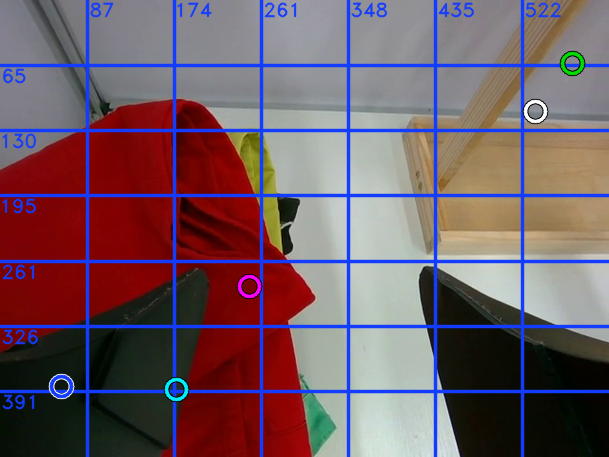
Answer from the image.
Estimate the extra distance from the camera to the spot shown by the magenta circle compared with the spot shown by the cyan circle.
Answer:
approx. 131 mm
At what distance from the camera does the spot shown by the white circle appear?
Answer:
approx. 764 mm
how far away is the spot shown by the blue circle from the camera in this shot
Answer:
approx. 65 mm
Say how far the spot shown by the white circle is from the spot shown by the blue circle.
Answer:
approx. 909 mm
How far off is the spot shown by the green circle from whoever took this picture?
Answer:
approx. 665 mm
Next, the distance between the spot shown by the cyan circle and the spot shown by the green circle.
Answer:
approx. 832 mm
